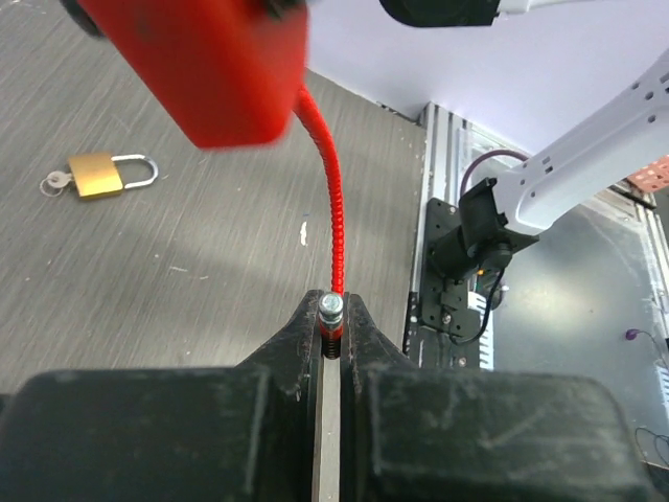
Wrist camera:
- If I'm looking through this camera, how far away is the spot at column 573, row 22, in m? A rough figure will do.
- Roughly 0.57m from the viewpoint.
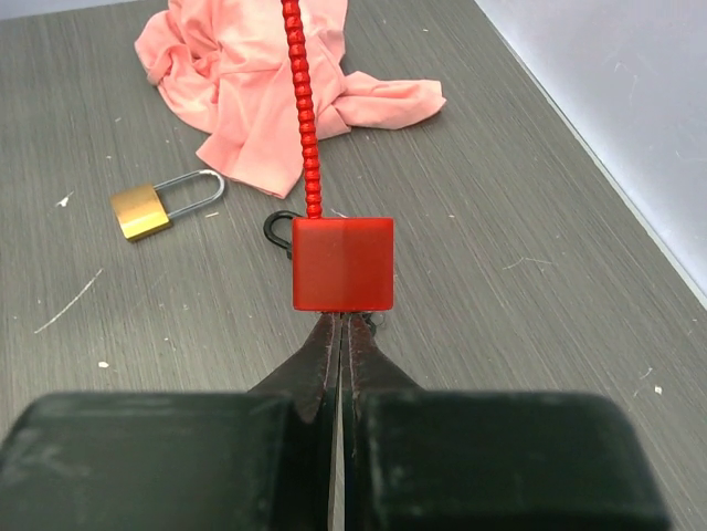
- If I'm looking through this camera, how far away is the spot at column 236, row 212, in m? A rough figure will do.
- Roughly 0.46m from the viewpoint.
